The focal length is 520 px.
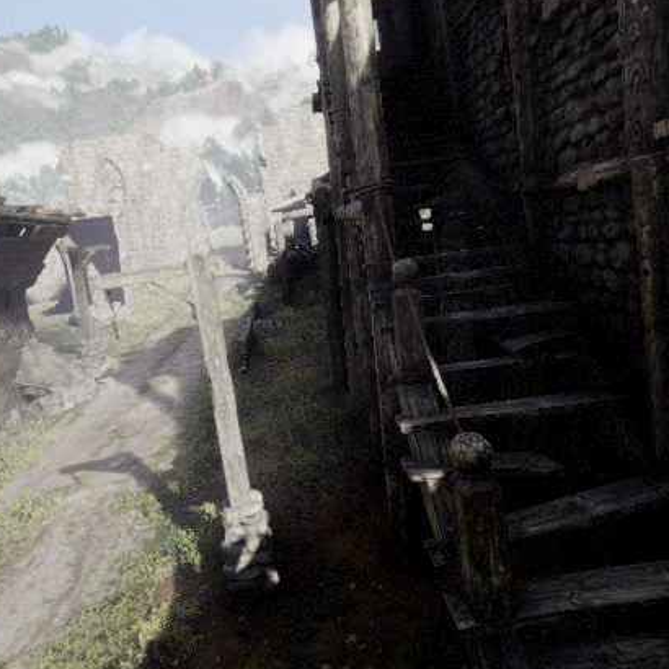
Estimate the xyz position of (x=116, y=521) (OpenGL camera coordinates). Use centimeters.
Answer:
(-393, -331, -996)

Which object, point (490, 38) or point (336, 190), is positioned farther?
point (336, 190)

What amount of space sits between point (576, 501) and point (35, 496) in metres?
10.0

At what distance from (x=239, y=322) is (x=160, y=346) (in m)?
3.82

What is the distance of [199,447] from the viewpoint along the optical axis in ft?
41.5

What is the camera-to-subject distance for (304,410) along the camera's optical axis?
12.7m

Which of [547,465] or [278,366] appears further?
[278,366]

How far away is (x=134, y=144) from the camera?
34.4 metres

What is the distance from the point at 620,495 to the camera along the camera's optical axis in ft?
15.1

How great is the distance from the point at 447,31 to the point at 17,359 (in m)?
16.2

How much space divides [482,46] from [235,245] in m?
47.2

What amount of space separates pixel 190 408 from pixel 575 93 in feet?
41.5

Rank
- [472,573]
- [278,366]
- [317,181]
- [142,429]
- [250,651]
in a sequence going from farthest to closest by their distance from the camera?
[278,366], [317,181], [142,429], [250,651], [472,573]

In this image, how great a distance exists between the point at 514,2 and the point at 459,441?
556 centimetres

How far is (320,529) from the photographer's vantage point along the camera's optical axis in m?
9.00

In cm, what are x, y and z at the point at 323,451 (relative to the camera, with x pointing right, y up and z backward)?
(-22, -246, -1167)

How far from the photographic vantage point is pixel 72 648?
7.18m

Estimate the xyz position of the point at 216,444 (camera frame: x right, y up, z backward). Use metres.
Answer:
(-2.71, -2.46, -12.43)

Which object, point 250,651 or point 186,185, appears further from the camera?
point 186,185

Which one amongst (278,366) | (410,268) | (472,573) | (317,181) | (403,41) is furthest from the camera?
(278,366)

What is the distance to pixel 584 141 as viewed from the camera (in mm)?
5151

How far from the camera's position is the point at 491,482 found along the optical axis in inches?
149

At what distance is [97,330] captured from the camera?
27262 mm
